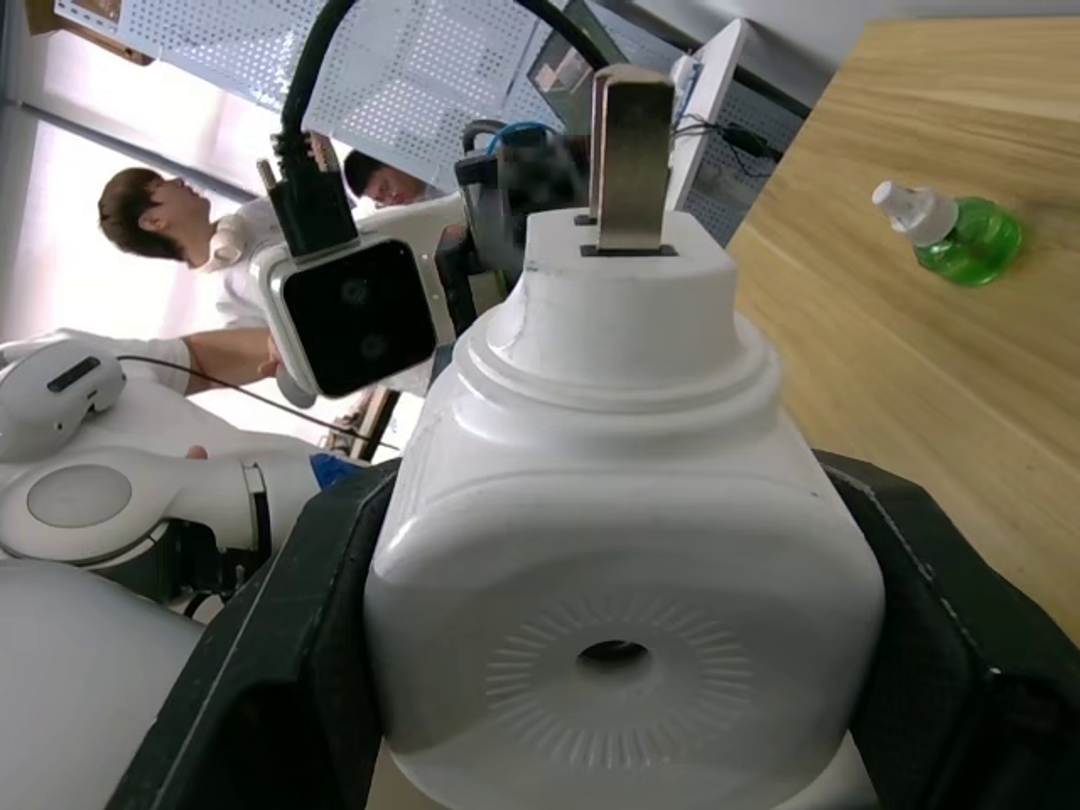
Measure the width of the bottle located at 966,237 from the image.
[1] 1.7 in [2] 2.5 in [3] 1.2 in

1

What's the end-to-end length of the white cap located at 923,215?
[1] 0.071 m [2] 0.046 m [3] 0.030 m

2

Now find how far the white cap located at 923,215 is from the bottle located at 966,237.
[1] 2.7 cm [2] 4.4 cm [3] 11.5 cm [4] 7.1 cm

1

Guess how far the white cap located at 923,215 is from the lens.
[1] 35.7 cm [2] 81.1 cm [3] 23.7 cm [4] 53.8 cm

1

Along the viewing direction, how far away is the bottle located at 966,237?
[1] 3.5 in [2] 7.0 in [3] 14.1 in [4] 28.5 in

3

